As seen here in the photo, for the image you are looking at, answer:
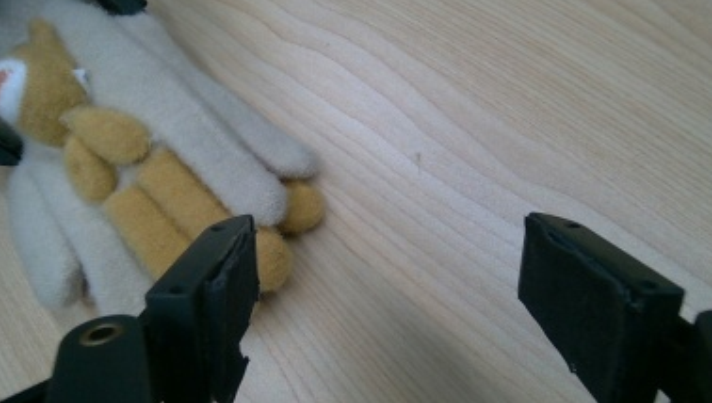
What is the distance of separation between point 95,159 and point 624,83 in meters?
0.215

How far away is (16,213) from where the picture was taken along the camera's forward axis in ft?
0.535

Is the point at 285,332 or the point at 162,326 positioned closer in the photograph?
the point at 162,326

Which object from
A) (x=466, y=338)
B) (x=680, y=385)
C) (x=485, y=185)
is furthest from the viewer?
(x=485, y=185)

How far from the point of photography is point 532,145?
0.552 ft

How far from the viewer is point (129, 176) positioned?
0.148 meters

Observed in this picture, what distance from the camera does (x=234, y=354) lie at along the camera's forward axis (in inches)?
3.01

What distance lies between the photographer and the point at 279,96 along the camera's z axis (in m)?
0.190

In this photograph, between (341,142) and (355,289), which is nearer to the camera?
(355,289)

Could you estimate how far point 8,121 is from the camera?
157 millimetres

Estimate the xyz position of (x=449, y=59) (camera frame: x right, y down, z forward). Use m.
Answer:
(0.043, -0.065, 0.189)

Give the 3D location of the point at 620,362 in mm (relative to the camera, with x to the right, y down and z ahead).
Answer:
(44, 27, 67)

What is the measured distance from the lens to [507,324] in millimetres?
142

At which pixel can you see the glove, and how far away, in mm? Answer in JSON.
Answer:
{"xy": [145, 164], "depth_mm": 147}

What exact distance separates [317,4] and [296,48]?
0.096 ft

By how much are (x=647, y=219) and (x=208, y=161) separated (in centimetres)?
16.3

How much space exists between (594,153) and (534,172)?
0.026m

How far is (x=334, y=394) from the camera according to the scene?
0.138 metres
